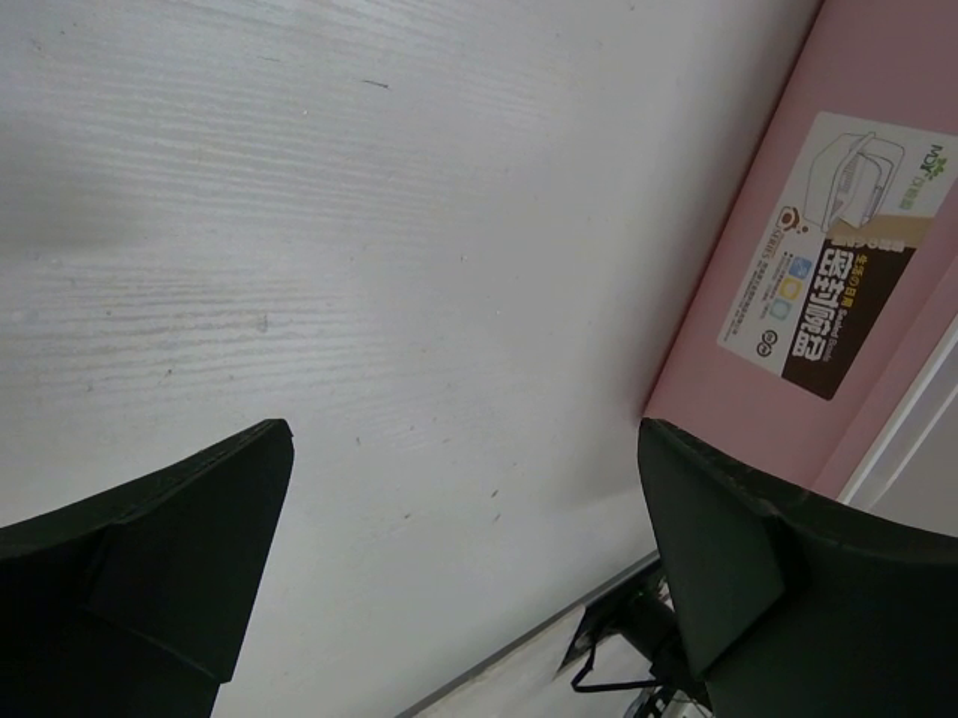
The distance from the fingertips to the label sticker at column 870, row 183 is 29.7 cm.
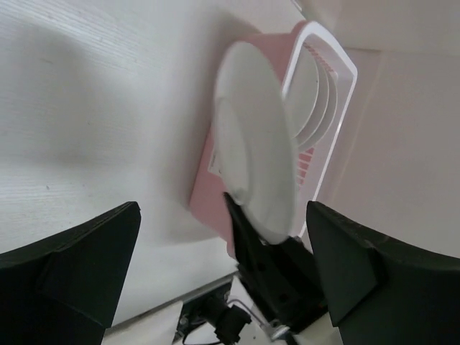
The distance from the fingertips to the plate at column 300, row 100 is 31.3 cm.
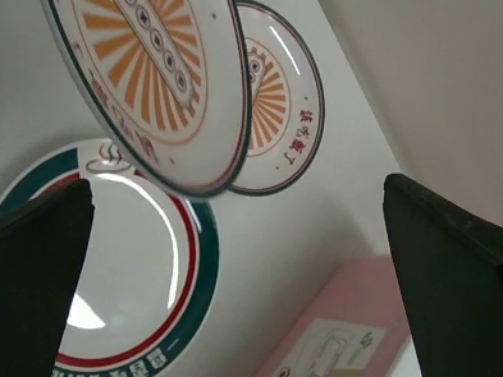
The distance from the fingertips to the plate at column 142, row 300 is 26.4 cm.
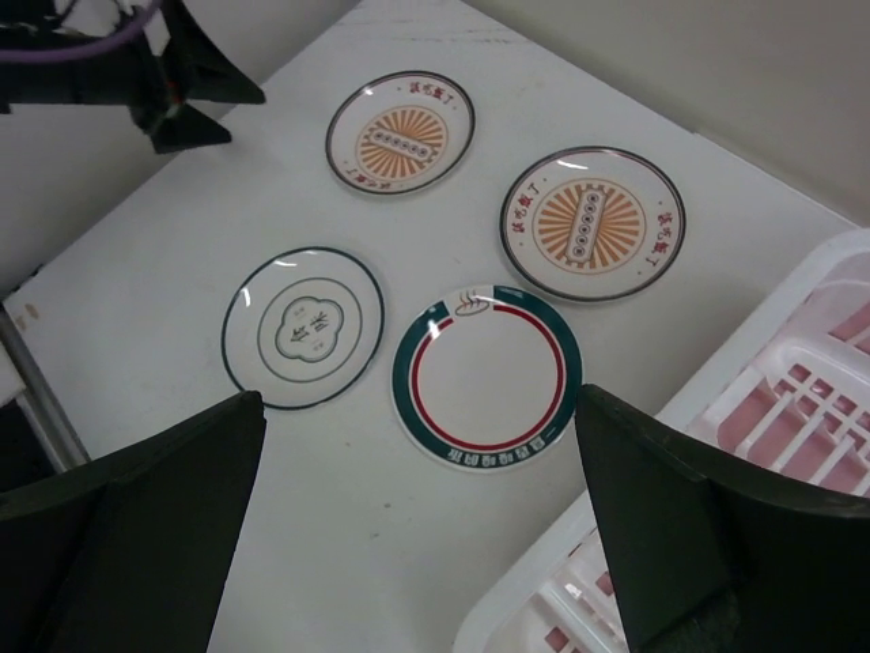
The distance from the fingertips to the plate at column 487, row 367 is 36.4 cm.
